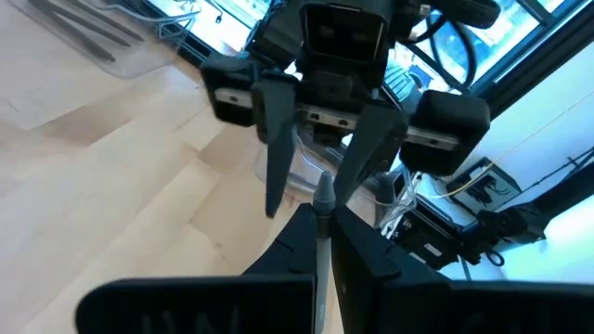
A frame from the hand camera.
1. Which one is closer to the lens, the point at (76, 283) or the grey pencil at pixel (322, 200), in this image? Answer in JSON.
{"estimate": "grey pencil at pixel (322, 200)"}
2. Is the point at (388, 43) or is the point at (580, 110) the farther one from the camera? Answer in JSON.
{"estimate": "point at (580, 110)"}
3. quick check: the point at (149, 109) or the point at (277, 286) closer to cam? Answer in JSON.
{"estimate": "point at (277, 286)"}
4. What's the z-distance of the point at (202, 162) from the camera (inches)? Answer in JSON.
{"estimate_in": 16.7}
